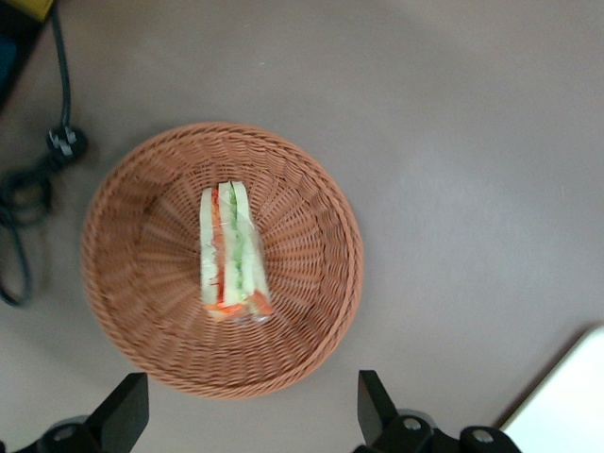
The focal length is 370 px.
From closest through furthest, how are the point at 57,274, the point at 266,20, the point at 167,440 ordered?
the point at 266,20 < the point at 57,274 < the point at 167,440

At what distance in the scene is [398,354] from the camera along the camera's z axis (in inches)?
17.65

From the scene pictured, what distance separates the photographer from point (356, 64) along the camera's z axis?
0.403 meters

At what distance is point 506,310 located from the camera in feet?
1.441

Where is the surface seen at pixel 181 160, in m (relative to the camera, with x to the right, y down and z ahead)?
(-0.133, -0.076, 0.397)

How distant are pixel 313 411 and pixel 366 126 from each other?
0.354m

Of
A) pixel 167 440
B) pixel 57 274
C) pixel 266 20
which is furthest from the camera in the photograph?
pixel 167 440

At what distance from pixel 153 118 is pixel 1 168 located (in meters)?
0.188

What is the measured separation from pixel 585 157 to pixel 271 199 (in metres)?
0.360

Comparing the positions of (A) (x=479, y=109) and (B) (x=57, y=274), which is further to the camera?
(B) (x=57, y=274)

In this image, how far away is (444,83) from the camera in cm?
40.5

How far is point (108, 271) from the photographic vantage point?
1.318ft

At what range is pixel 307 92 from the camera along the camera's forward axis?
40.8 cm

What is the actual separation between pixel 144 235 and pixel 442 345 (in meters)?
0.379

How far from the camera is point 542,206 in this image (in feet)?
1.384

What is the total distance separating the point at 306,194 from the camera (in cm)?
40.2

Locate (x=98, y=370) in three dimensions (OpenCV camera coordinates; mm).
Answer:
(-258, 175, 455)

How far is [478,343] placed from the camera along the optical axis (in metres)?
0.445

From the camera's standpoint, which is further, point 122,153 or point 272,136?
point 122,153

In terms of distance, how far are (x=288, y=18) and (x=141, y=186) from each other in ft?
0.799

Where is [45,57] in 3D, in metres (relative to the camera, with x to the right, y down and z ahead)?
(-0.288, -0.194, 0.405)

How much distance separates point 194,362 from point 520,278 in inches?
15.53

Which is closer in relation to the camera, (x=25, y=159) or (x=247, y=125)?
(x=247, y=125)
